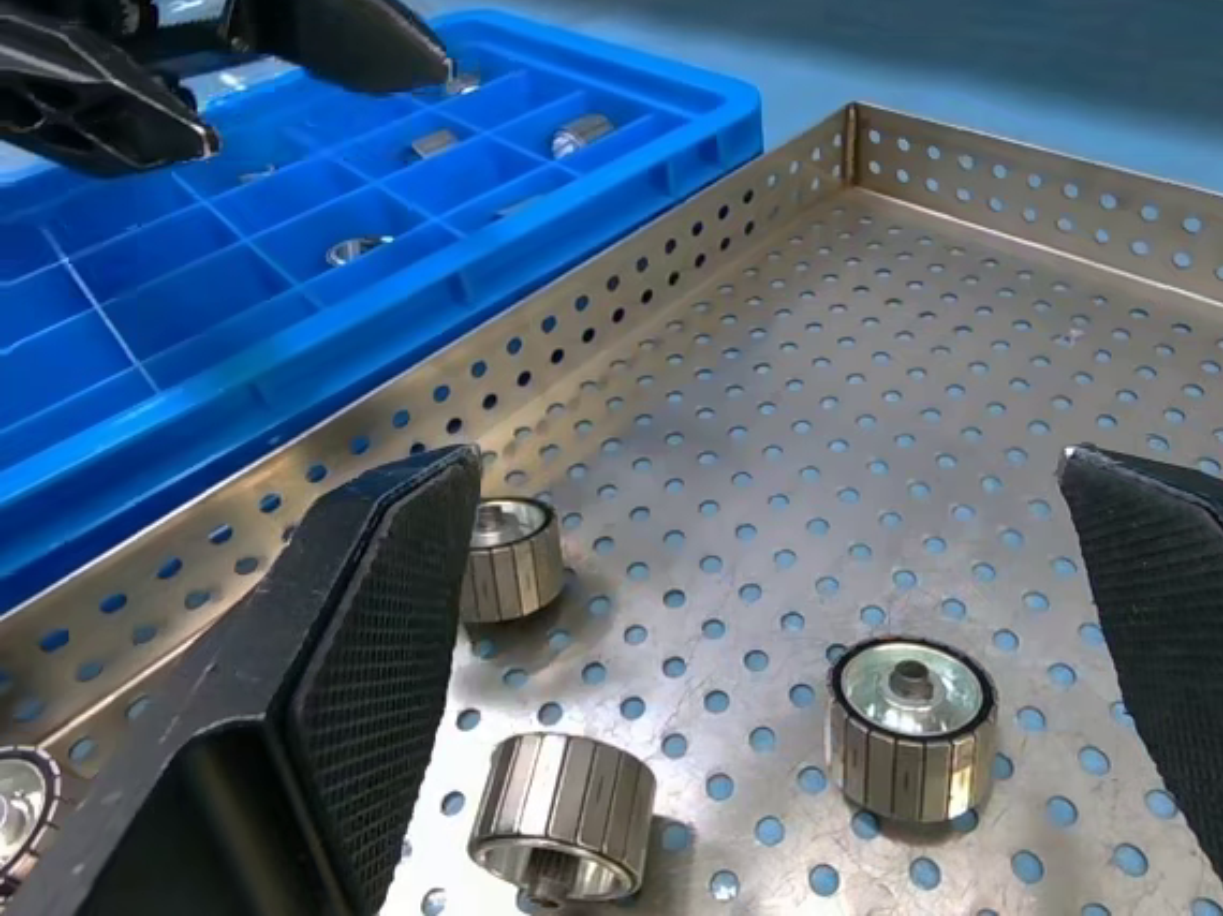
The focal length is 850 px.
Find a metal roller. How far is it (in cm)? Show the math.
Location: (565, 814)
Edge pixels: (480, 811), (649, 835)
Span in pixels = √((649 − 480)² + (835 − 811)²) = 171 px
True span ≈ 3.3 cm
Depth = focal length × true span ÷ span in pixels = 850 × 3.3 ÷ 171 = 16.4 cm
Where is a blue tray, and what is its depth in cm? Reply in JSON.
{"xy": [159, 331], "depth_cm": 31.8}
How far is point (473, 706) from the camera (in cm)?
21.0
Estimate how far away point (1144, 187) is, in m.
0.297
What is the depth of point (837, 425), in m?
0.269
